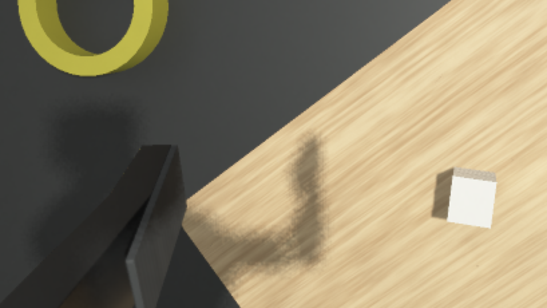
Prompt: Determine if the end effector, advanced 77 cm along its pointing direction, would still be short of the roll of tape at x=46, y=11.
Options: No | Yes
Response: No

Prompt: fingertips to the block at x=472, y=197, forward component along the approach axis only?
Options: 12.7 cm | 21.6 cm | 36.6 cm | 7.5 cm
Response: 21.6 cm

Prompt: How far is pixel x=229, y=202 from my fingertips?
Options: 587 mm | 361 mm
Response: 361 mm

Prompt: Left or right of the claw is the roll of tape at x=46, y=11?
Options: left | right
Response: left

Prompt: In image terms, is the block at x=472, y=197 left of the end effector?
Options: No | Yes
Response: No

